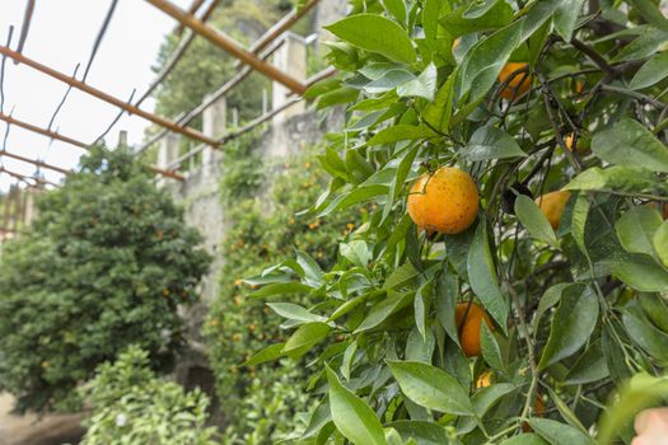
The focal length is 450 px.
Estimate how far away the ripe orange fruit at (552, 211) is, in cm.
49.1
